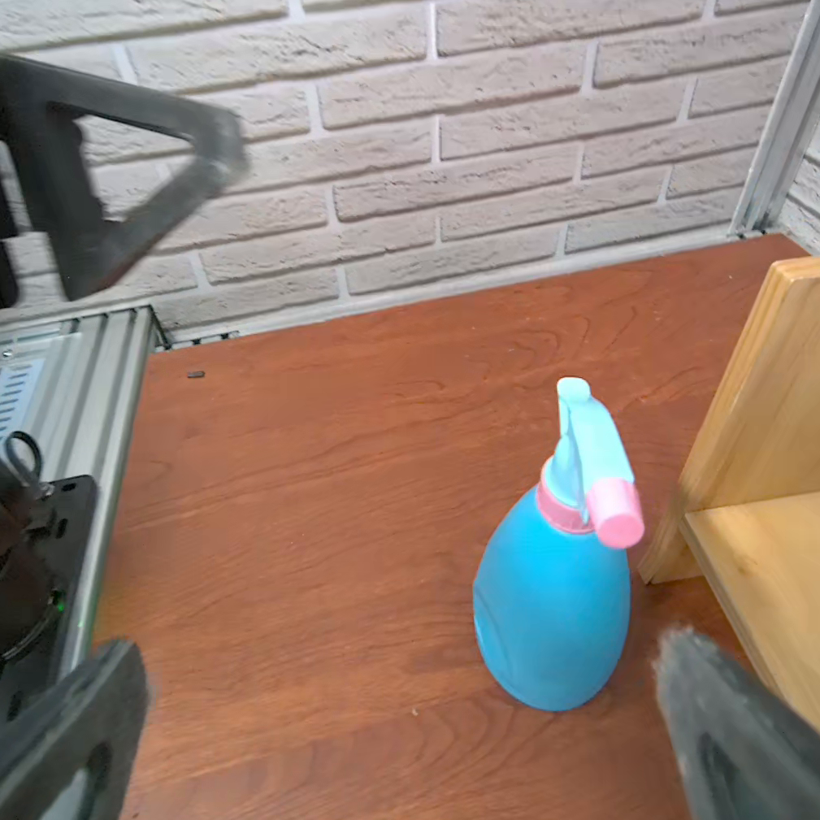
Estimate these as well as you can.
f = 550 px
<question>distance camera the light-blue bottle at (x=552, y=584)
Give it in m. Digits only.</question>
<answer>0.249</answer>
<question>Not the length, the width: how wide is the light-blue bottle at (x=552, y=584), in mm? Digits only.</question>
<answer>61</answer>
